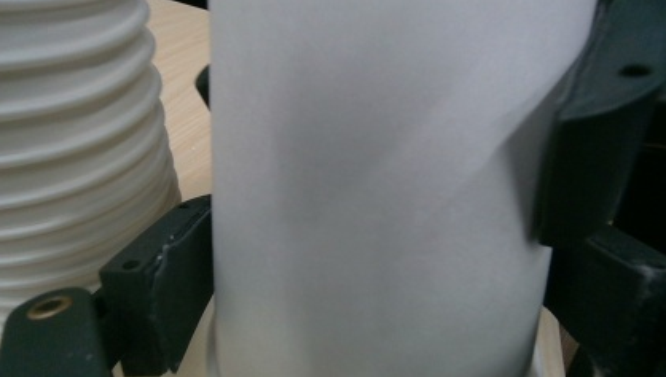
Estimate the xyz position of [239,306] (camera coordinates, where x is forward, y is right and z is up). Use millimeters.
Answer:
(74, -20, -25)

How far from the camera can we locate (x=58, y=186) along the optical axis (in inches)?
3.91

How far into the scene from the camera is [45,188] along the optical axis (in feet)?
0.320

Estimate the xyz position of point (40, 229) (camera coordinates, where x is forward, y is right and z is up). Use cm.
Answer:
(10.3, -8.7, -1.2)

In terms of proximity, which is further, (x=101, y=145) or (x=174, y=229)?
(x=101, y=145)

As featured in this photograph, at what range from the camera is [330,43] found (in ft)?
0.165

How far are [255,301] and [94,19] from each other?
0.266 feet

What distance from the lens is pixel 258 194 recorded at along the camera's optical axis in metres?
0.064

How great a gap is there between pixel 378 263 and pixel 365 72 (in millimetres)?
32

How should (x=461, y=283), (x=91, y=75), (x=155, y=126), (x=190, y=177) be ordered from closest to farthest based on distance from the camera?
(x=461, y=283)
(x=91, y=75)
(x=155, y=126)
(x=190, y=177)

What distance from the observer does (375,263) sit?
0.061 m

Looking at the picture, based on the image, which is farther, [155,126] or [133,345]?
[155,126]

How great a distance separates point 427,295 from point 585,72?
0.043 metres

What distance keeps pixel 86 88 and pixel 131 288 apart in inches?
2.33

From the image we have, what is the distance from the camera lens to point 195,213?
84 mm

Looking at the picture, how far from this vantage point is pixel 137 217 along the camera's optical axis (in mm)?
129

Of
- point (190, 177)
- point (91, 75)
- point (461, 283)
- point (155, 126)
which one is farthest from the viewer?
point (190, 177)

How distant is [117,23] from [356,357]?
10.4 cm

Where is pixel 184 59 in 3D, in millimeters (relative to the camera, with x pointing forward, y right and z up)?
(392, -169, 147)

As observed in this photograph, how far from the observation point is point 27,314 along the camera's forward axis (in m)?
0.062

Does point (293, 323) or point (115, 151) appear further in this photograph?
point (115, 151)

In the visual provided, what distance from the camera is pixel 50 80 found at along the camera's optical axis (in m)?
0.084
